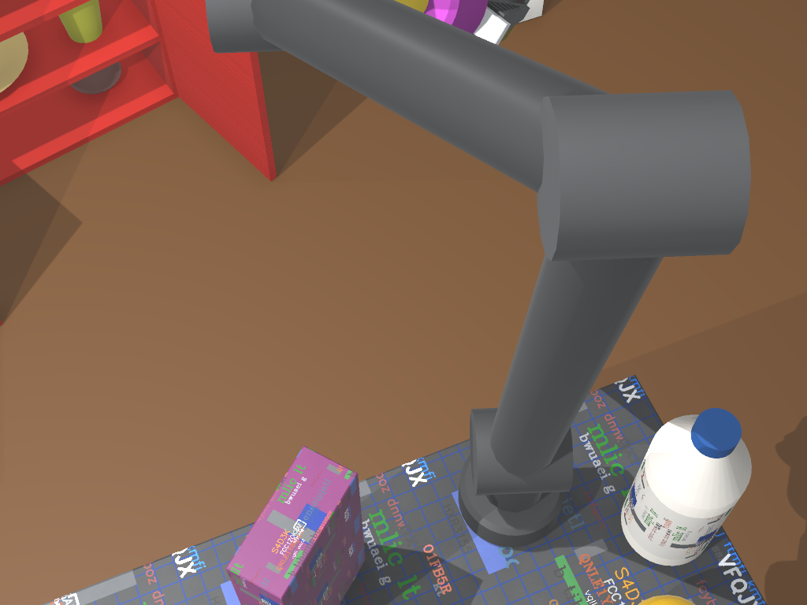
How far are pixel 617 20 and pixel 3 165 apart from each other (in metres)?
1.183

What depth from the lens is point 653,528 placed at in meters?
0.851

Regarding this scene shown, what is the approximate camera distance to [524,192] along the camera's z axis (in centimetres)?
209.1

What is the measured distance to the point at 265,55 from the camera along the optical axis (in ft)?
7.387

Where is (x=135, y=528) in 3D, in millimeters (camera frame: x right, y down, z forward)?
(-404, 341, 1780)

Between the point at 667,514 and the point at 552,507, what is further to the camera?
the point at 552,507

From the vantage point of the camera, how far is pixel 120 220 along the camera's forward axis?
6.763ft

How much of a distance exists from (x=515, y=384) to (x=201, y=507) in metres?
1.223

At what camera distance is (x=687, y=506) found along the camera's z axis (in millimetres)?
794

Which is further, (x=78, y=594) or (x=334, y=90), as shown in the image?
(x=334, y=90)

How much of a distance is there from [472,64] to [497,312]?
149.4 centimetres

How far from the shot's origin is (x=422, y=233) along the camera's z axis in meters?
2.047

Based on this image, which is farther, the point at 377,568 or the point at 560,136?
the point at 377,568

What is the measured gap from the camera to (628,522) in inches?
35.08

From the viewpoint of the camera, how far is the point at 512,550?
904mm

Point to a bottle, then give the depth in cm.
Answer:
(686, 487), 78.8 cm

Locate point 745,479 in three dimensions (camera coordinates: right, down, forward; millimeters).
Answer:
(230, 119, 797)

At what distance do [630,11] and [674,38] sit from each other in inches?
4.16
